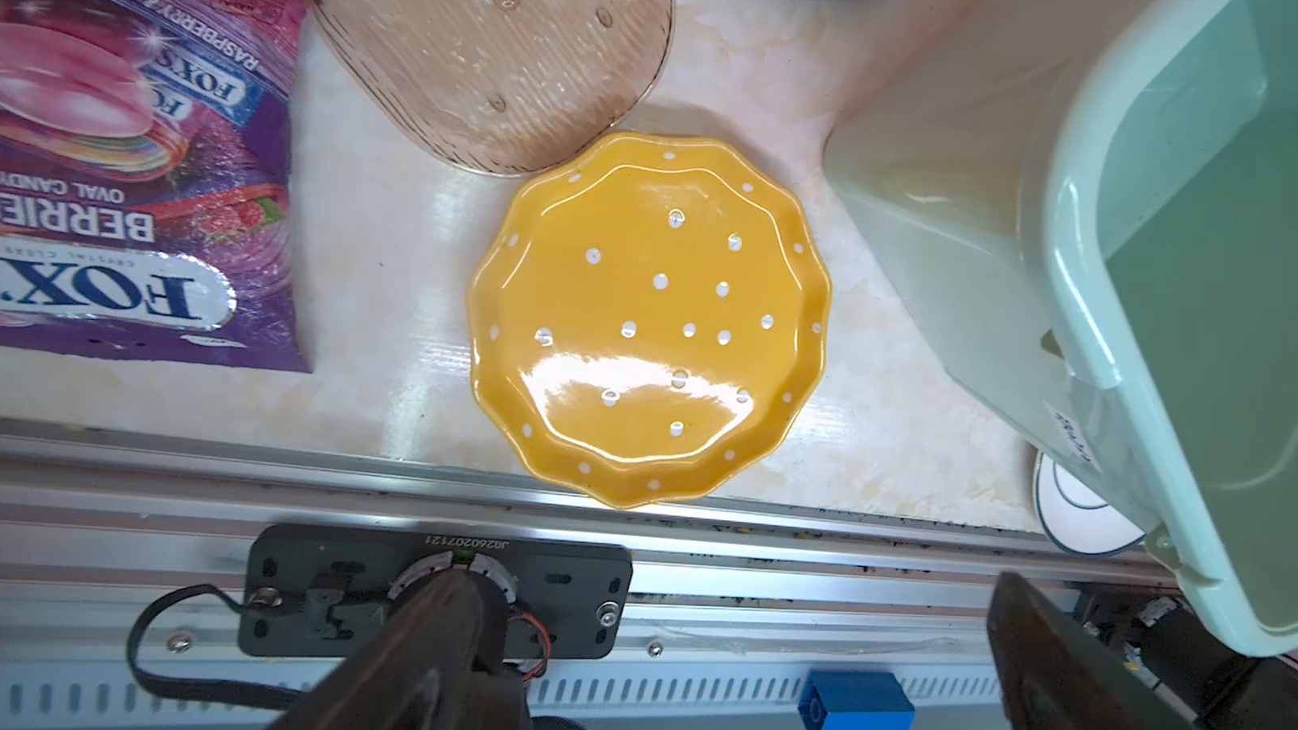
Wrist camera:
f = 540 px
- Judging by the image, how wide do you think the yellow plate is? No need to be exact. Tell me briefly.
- About 8 inches across.
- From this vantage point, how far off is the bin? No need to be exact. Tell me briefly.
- It's about 15 inches away.
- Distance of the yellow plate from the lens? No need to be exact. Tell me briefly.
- I'd estimate 12 inches.
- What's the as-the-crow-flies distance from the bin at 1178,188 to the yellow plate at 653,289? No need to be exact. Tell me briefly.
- Straight line: 15 inches.
